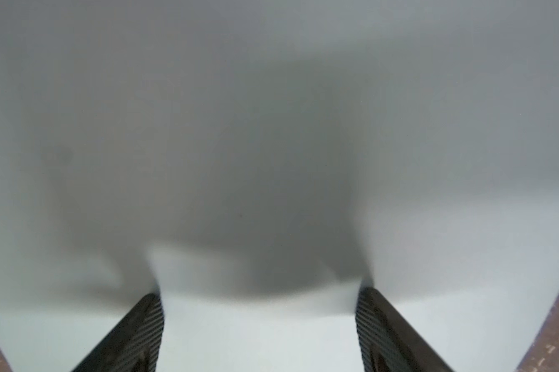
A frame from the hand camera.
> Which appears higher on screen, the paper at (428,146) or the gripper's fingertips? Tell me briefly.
The paper at (428,146) is higher in the photo.
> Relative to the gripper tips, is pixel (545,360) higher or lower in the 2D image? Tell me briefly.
Pixel (545,360) is lower in the 2D image.
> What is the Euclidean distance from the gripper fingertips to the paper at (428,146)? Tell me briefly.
The paper at (428,146) lies roughly 71 mm from the fingertips.
